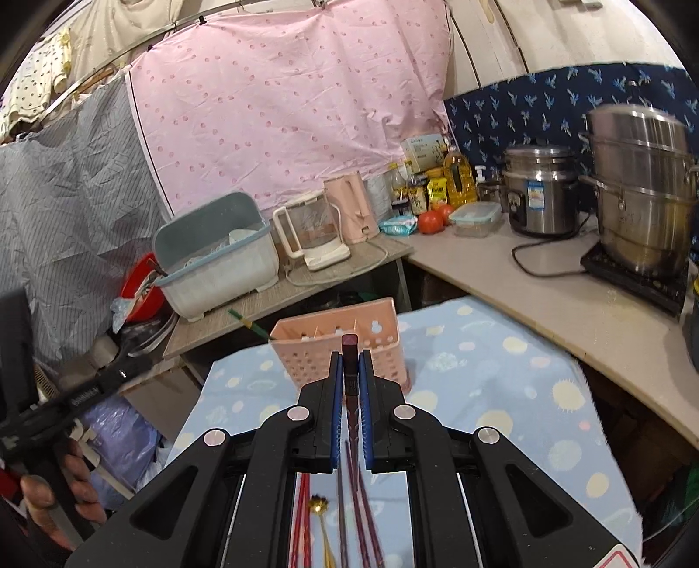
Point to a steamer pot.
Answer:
(641, 193)

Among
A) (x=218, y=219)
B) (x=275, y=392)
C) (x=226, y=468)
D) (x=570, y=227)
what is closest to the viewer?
(x=226, y=468)

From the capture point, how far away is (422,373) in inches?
16.89

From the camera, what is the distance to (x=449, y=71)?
0.90m

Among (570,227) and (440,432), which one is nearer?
(440,432)

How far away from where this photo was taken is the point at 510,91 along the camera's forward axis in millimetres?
644

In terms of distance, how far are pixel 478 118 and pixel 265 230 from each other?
0.98m

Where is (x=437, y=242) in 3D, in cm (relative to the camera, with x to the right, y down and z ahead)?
(27.0, -16.3, 81.5)

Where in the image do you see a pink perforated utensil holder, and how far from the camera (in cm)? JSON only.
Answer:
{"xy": [297, 353], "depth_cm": 37.8}

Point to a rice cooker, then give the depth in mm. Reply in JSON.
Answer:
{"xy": [542, 195], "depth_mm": 550}

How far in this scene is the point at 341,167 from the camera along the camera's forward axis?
39.28 inches

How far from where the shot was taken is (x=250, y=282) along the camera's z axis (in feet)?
2.53

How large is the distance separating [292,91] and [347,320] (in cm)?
91.8

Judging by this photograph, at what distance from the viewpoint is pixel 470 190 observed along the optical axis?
2.857 feet

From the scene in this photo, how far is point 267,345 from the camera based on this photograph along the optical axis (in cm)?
64.9

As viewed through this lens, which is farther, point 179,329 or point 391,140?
point 391,140

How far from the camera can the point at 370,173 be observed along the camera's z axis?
1.06 m

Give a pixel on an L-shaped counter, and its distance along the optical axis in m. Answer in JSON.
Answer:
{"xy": [546, 306], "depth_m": 0.411}

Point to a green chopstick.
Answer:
[243, 320]

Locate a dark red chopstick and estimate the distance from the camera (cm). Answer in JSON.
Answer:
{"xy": [350, 341], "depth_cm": 11.9}

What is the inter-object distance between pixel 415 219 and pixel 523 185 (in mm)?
443

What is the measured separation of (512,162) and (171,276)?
3.336ft

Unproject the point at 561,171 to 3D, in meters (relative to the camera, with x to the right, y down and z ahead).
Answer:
(0.551, -0.323, 0.498)
